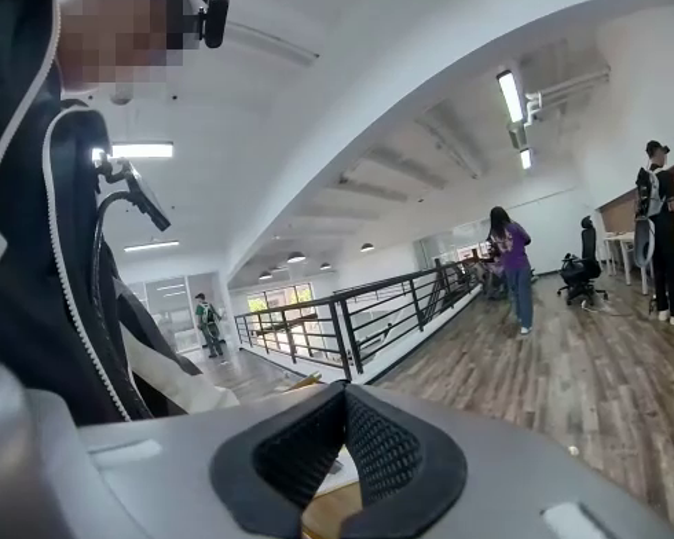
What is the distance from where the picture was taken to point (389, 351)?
2580 millimetres

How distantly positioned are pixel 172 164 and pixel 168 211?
1.664 metres

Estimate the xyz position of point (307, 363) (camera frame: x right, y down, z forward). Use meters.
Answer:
(-0.431, 1.337, 2.769)

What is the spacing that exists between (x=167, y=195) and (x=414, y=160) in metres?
5.397

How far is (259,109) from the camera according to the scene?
7.665ft

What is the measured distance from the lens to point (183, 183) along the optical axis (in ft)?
10.847

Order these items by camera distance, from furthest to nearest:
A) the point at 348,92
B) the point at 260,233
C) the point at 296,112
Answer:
the point at 260,233 → the point at 296,112 → the point at 348,92

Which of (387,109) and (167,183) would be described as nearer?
(387,109)

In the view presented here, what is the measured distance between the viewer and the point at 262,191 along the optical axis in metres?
3.040

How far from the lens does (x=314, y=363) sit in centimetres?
267.6

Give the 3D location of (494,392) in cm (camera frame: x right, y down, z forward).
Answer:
(119.7, 93.2, 118.1)

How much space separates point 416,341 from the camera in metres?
2.692

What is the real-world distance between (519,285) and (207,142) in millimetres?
4718

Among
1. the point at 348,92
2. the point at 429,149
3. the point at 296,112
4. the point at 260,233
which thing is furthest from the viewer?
the point at 429,149

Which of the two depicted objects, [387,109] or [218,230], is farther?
[218,230]

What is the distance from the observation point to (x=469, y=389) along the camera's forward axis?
4.399 ft

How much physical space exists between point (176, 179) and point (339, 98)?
3.325m

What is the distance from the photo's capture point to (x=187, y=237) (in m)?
4.866

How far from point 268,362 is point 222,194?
357.8 cm

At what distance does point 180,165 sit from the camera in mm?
2862

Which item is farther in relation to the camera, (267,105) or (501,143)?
(501,143)

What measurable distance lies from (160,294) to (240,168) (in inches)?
146.53

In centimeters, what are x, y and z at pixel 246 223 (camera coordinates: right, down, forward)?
(-169.7, -87.6, 373.1)
